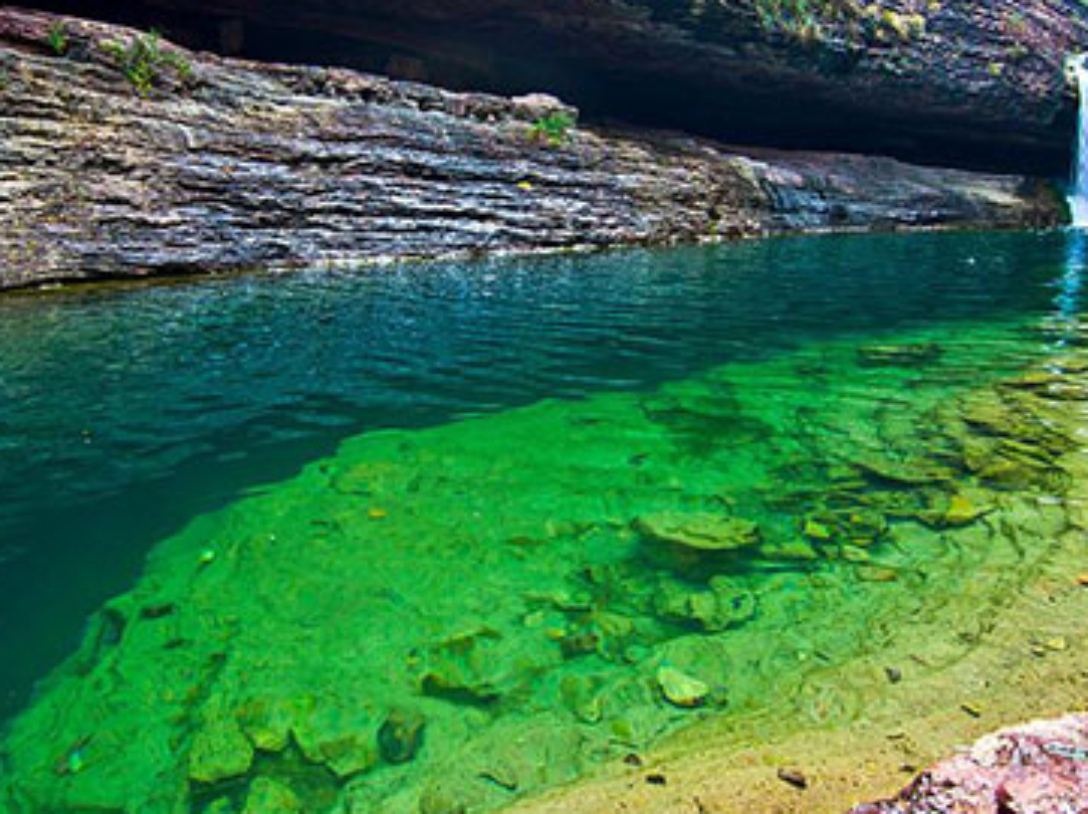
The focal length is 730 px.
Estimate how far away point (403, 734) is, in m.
2.016
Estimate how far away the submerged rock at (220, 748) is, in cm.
193.8
